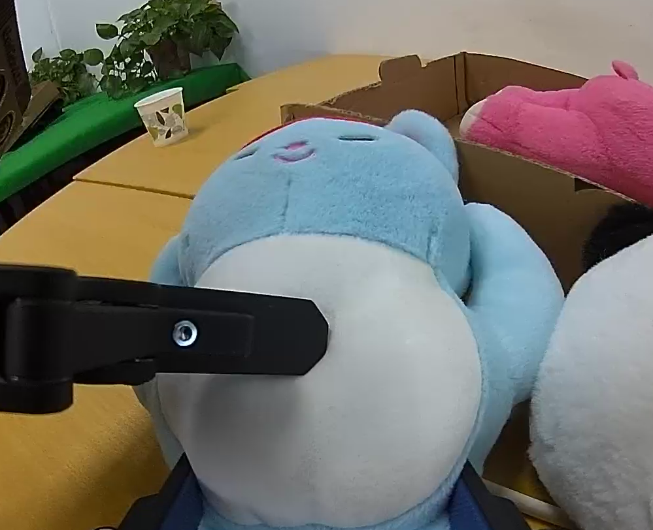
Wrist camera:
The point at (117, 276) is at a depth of 27.0 centimetres.
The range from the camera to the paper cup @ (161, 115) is 48.6 centimetres.
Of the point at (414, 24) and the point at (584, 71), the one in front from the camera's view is the point at (584, 71).
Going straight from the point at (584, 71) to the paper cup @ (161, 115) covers 84.8 centimetres.
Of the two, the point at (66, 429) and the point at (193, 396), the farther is the point at (66, 429).
